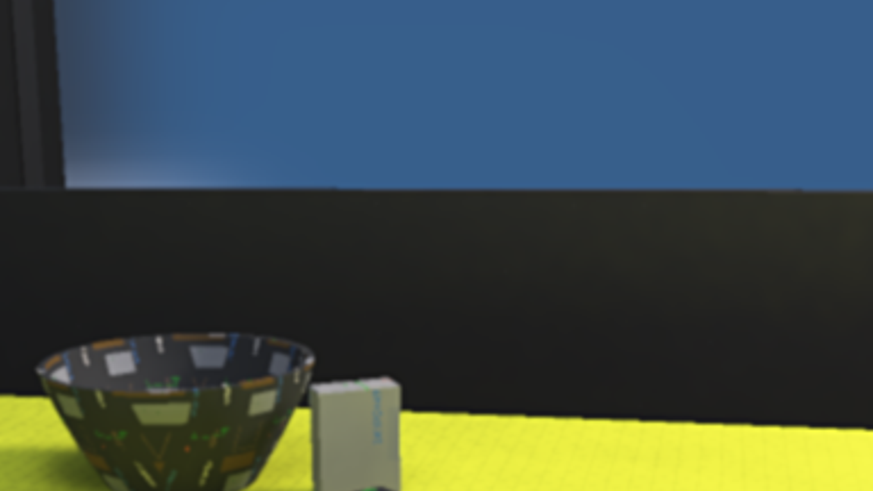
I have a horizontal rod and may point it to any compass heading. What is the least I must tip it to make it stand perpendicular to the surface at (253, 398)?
Around 18°
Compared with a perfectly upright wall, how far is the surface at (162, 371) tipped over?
Around 24°
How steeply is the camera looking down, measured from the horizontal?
Around 8°
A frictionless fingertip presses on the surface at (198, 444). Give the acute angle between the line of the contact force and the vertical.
Around 63°
